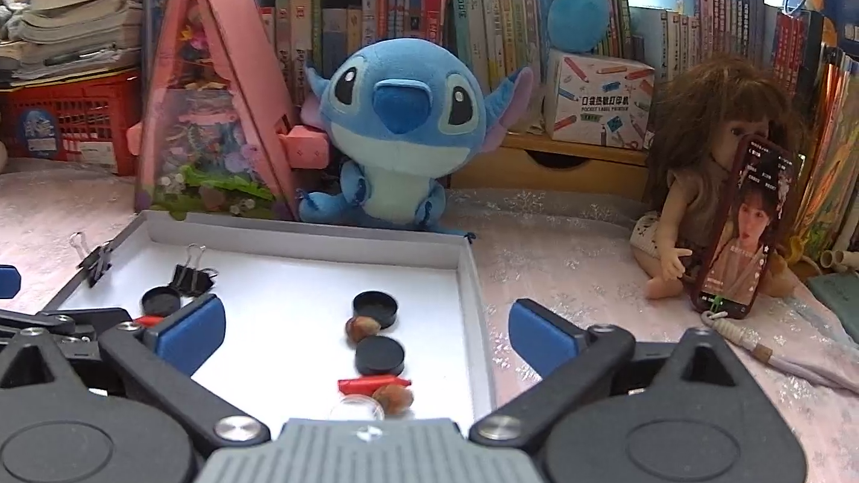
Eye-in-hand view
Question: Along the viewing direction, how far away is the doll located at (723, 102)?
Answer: 31.5 cm

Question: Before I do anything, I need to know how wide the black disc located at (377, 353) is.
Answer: 3.2 cm

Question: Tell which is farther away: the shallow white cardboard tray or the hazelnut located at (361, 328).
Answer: the shallow white cardboard tray

